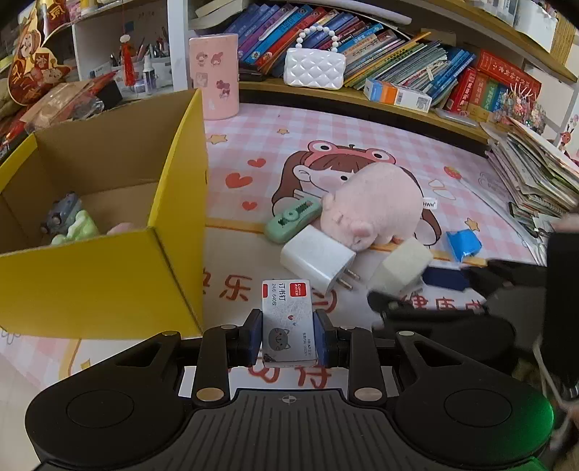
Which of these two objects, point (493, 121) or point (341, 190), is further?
point (493, 121)

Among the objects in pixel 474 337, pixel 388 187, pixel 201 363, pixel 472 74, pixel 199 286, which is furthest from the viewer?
pixel 472 74

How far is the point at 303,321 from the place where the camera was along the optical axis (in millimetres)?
147

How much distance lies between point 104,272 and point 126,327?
0.238 feet

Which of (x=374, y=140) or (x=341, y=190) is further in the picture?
(x=374, y=140)

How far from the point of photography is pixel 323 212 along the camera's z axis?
24.6 cm

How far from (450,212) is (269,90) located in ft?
1.46

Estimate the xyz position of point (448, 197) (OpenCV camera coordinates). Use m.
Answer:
(0.245, -0.082, 0.363)

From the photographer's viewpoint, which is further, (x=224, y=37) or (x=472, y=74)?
(x=472, y=74)

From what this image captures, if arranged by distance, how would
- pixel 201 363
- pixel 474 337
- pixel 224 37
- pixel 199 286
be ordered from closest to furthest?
pixel 201 363 → pixel 474 337 → pixel 199 286 → pixel 224 37

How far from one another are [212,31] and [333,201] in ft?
1.87

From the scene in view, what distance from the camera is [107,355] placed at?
178mm

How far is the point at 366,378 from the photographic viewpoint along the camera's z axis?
6.7cm

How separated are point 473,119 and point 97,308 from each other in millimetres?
860

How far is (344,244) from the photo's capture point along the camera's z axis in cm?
24.0

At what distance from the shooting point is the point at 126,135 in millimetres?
258

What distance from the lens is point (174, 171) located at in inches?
5.94

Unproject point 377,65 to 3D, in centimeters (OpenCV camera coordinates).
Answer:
(19.9, -42.3, 49.1)

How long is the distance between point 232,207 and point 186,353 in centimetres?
23.2

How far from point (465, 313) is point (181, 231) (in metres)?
0.18

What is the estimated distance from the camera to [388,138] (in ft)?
1.55

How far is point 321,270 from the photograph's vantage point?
222 mm

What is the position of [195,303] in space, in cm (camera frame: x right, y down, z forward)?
(-6.9, 3.8, 18.5)
